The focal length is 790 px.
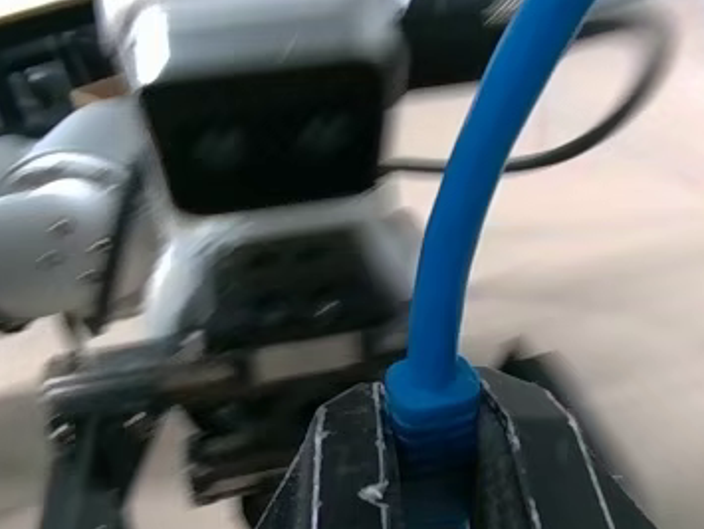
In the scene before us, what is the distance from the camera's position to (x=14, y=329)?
10.02 inches

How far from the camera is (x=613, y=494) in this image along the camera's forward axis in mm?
68

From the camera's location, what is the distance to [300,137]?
13.0 cm

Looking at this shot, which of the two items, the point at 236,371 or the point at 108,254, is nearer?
the point at 236,371

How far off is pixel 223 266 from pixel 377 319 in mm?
30

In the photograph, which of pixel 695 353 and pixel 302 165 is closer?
pixel 302 165

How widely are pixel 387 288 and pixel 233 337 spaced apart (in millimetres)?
30

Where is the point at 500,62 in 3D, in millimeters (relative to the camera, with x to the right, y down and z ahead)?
(13, -18, 72)

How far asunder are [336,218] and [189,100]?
0.040m

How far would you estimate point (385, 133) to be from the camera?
13.6 centimetres

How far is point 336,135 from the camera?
0.131 m

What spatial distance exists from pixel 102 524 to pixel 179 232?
2.10 inches

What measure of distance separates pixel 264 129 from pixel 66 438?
64mm

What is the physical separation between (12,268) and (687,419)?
0.201 m

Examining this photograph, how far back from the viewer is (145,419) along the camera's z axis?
0.136m

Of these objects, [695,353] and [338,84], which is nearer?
[338,84]

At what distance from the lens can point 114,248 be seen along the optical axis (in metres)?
0.213

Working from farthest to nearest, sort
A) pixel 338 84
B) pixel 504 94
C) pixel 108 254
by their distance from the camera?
1. pixel 108 254
2. pixel 338 84
3. pixel 504 94

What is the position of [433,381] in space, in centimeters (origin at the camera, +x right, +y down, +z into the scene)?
(0.9, 1.3, 8.3)

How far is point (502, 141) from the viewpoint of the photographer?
7.3 cm

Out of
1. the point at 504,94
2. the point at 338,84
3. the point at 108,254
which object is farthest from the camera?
the point at 108,254

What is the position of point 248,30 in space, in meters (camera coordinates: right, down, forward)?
(-0.015, -0.034, 0.116)

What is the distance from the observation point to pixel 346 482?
0.070 meters
